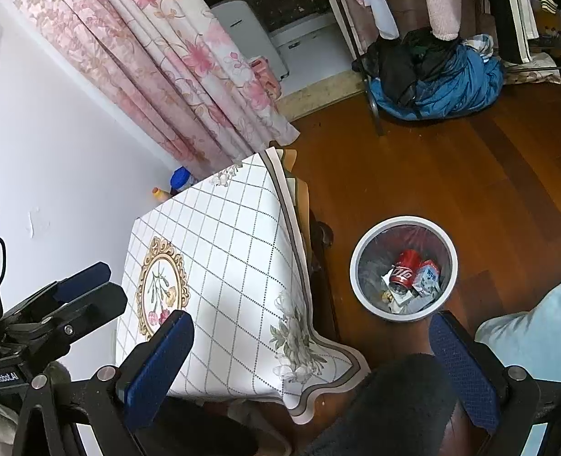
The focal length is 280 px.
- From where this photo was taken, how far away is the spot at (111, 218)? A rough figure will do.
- 109 cm
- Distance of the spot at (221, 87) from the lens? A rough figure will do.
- 108 cm
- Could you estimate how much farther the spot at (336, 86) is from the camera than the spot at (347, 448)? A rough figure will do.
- 115 cm
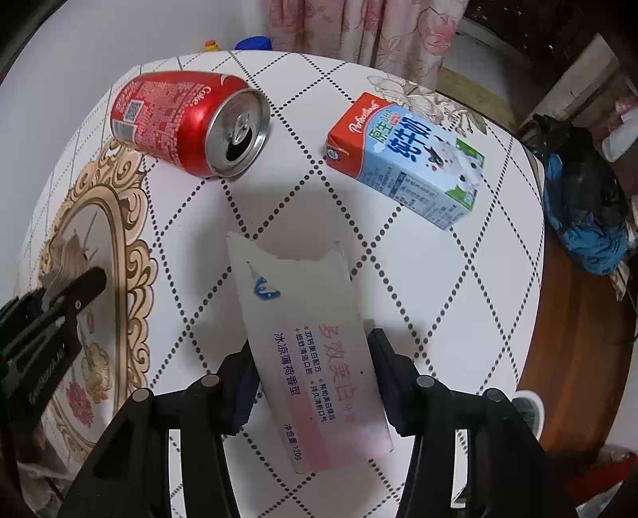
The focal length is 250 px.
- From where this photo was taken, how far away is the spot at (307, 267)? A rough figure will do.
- 11 cm
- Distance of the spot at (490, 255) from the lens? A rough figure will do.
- 13 cm
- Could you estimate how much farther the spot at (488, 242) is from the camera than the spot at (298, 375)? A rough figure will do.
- 3 cm
